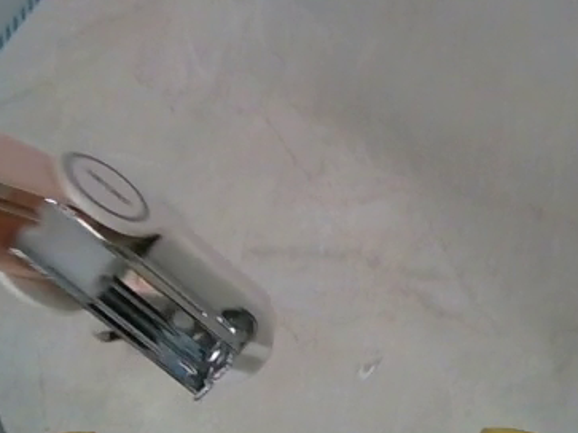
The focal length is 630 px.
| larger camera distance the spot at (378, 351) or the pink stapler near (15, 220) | spot at (378, 351) |
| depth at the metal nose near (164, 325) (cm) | 13 |
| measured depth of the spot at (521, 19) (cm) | 30 |
